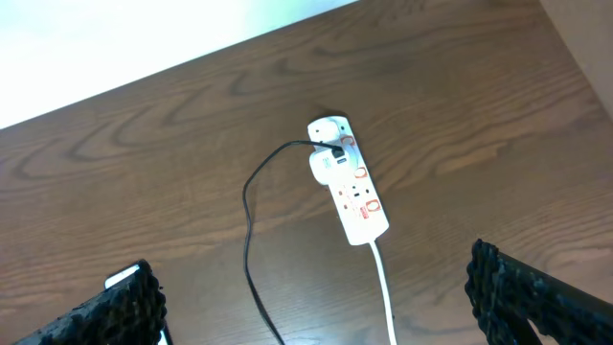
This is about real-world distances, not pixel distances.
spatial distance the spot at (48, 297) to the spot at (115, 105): 35.6 cm
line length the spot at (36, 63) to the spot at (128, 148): 18.2 cm
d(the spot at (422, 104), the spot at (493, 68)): 13.3 cm
